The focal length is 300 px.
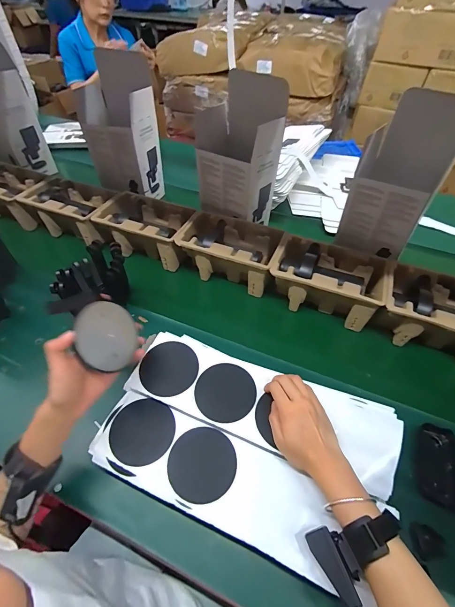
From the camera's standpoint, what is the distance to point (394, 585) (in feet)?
1.037

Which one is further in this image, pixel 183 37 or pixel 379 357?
pixel 183 37

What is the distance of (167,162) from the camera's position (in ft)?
3.660

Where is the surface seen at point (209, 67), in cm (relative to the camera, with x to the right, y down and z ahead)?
(-10.4, -136.1, 171.3)

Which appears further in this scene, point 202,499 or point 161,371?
point 161,371

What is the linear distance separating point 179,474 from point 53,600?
0.180m

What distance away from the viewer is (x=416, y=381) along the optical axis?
1.837 ft

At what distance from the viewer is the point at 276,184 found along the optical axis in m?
0.857

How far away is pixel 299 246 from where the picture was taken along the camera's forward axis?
0.659 m

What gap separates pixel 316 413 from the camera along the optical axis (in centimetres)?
39.4

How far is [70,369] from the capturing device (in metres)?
0.366

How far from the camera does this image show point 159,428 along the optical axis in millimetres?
447

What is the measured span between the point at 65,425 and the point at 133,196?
59.8cm

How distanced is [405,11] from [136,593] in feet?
6.543

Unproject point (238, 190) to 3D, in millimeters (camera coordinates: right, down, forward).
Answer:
(27, -265, 697)

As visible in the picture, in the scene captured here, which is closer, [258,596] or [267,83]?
[258,596]

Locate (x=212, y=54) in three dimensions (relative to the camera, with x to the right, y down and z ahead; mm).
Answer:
(-82, -1384, 1650)

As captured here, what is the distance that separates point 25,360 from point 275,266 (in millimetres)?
527

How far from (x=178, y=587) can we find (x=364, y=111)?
6.238 feet

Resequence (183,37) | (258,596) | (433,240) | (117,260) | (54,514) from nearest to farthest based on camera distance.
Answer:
1. (258,596)
2. (117,260)
3. (54,514)
4. (433,240)
5. (183,37)

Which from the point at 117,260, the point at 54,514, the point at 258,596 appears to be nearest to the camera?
the point at 258,596

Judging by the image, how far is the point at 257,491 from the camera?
15.71 inches

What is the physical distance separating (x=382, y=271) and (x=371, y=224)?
0.124 m
